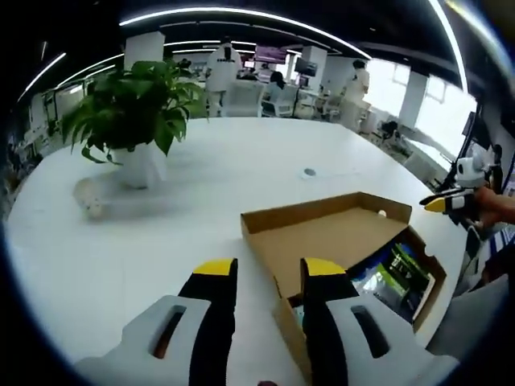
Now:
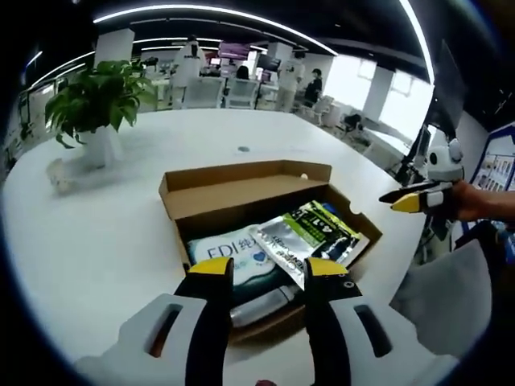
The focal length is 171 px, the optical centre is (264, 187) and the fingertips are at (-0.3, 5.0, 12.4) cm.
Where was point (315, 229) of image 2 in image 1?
[400, 276]
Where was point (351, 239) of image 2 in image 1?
[425, 282]
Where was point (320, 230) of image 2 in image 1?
[404, 277]
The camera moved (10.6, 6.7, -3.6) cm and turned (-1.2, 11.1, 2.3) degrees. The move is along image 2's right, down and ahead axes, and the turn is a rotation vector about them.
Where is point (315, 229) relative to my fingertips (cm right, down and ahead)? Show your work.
In image 1: (400, 276)
Lens distortion: too large to triangulate
Depth by eye ≈ 25.7 cm
Right of the camera ≈ 7.9 cm
Down from the camera ≈ 6.7 cm
From the fingertips = (right, down, depth) − fingertips = (7.9, 6.7, 25.7) − (-0.3, 5.0, 12.4) = (8.2, 1.7, 13.3) cm
Between the fingers? no
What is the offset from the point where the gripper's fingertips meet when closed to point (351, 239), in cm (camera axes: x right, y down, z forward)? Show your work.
In image 1: (425, 282)
Lens distortion: too large to triangulate
Depth by eye ≈ 25.1 cm
Right of the camera ≈ 14.5 cm
Down from the camera ≈ 8.7 cm
From the fingertips = (right, down, depth) − fingertips = (14.5, 8.7, 25.1) − (-0.3, 5.0, 12.4) = (14.8, 3.7, 12.7) cm
Between the fingers? no
